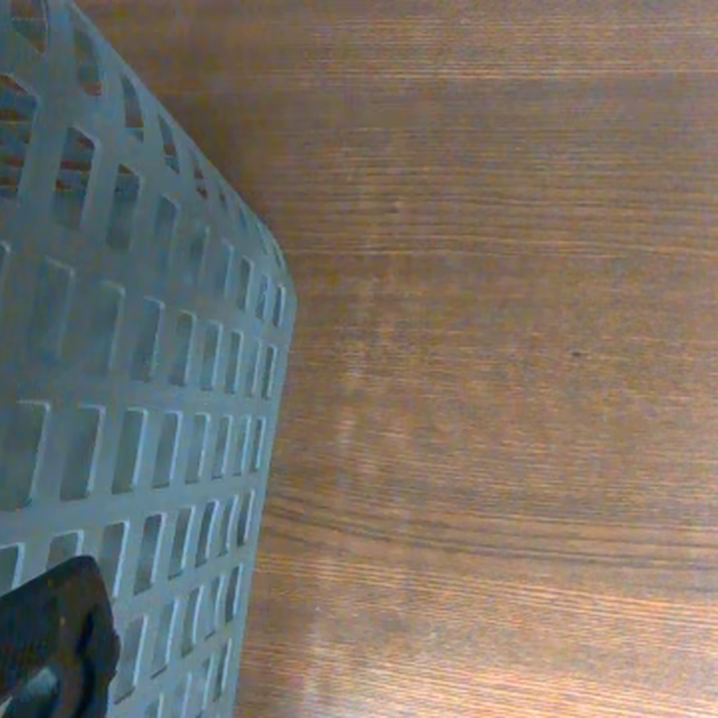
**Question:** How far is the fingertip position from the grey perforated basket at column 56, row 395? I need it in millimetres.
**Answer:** 129

